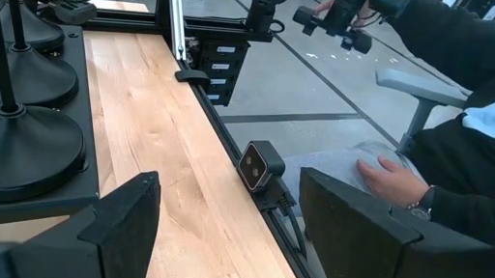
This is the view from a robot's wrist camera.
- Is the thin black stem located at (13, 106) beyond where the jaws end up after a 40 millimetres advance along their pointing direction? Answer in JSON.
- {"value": true}
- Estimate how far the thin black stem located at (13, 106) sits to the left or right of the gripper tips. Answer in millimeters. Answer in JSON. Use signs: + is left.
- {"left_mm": 106}
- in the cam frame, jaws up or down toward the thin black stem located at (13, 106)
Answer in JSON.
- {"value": "up"}
